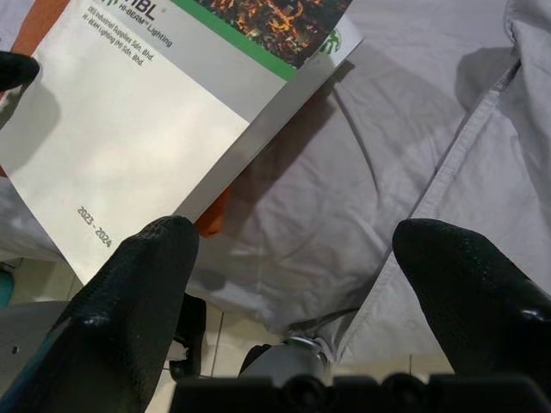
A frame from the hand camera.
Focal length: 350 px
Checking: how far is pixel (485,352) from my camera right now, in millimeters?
68 millimeters
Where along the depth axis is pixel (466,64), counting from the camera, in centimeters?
29.5 centimeters
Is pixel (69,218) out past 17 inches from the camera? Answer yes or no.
No
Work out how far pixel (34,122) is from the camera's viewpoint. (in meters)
0.251 meters
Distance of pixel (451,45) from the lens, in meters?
0.305 meters
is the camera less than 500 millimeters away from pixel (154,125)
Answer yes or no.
Yes
